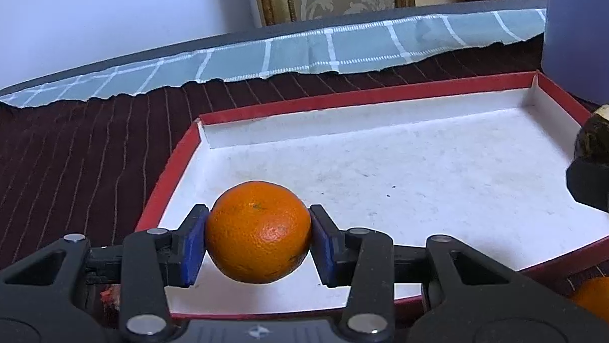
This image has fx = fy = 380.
What does the orange measure across? Measure in cm. Roughly is fine. Don't use digits.
four centimetres
